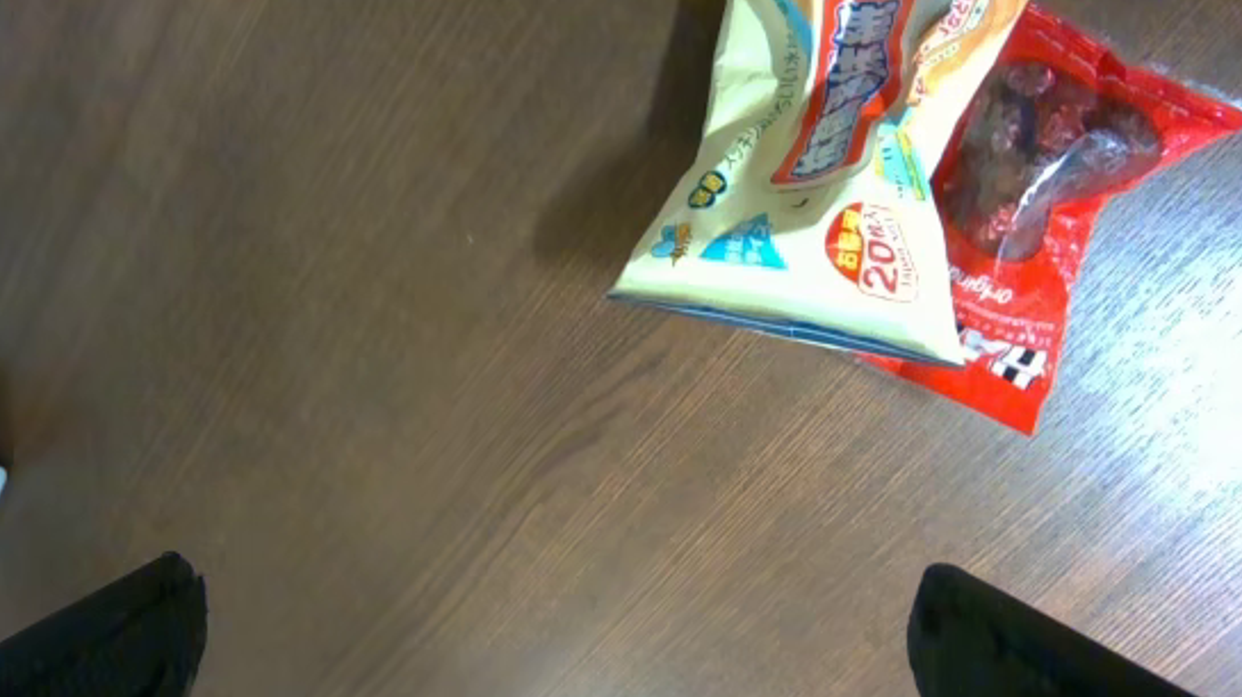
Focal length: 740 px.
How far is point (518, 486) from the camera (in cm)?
40.1
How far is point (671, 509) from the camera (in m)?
0.386
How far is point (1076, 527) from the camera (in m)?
0.349
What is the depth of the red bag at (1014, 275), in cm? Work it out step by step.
Real size ≈ 14.4 cm
Edges: (944, 395), (1135, 69)
Size in the image = √((1135 − 944)² + (395 − 69)²) = 378 px
Distance = focal length × real size / size in the image = 740 × 14.4 / 378 = 28.2 cm
